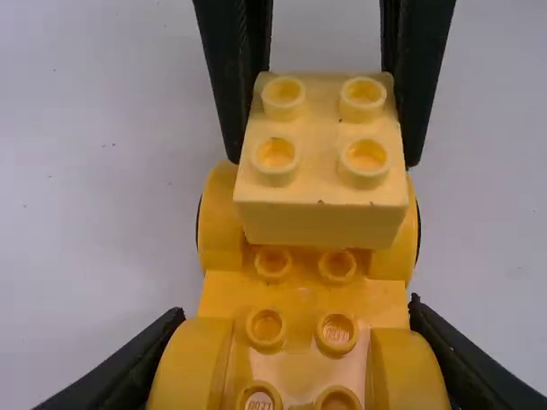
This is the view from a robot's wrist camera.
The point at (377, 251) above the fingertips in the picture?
yes
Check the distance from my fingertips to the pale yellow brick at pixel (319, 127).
2.1 in
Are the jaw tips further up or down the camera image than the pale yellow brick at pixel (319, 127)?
down
